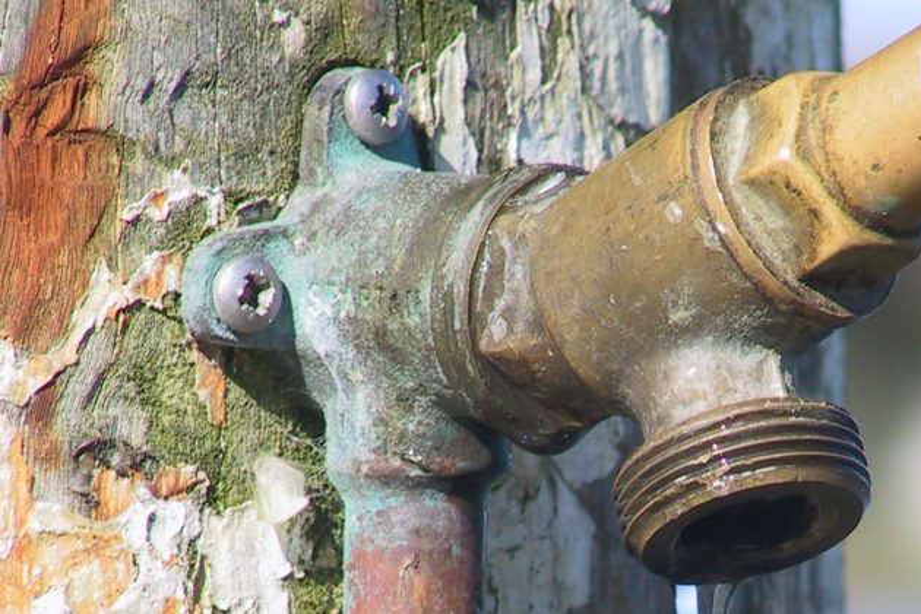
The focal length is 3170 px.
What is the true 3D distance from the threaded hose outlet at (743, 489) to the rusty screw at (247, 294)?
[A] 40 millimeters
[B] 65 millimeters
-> B
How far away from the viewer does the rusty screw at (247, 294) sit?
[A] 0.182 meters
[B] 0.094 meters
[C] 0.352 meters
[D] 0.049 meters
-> C
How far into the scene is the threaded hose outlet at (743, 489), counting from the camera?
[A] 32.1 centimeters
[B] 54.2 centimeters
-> A
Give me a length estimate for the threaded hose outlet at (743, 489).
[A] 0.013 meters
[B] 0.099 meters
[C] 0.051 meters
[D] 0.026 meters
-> D
